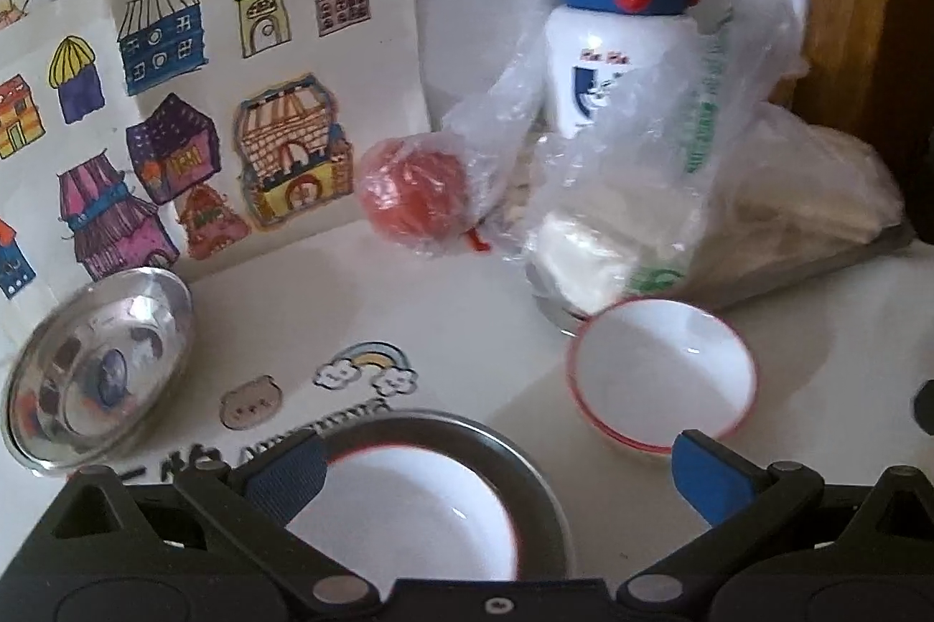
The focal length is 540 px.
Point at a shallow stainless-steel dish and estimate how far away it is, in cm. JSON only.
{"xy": [88, 379], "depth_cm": 27.8}
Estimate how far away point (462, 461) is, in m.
0.20
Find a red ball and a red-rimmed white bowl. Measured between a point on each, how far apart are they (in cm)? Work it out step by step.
Red ball: at (411, 185), depth ≈ 31.8 cm
Red-rimmed white bowl: at (655, 369), depth ≈ 26.3 cm
Offset across the image ≈ 16.9 cm
Depth offset = 31.8 − 26.3 = 5.5 cm
Straight-line distance = √(offset across the image² + depth offset²) = √(16.9² + 5.5²) = 17.8 cm
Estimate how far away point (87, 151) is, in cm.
26.1
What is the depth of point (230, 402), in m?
0.28
